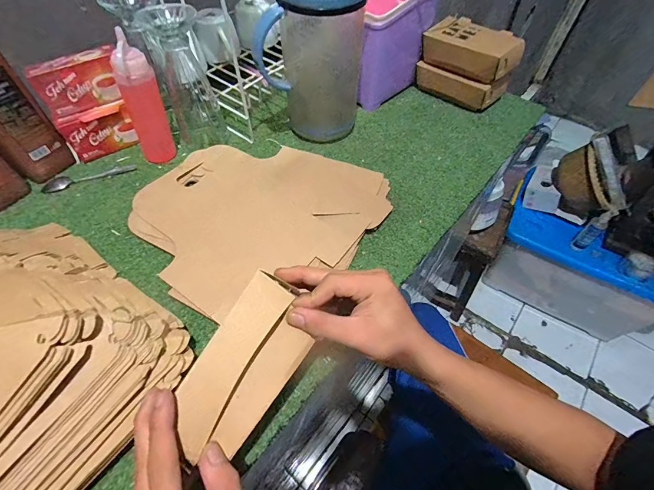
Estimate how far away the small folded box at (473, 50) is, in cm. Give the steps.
Opposite edges: (423, 33), (518, 64)
Real size ≈ 17.9 cm
Size in pixels = √((518 − 423)² + (64 − 33)²) = 100 px
Focal length ≈ 340 px
Distance from the camera = focal length × real size ÷ size in pixels = 340 × 17.9 ÷ 100 = 60.9 cm
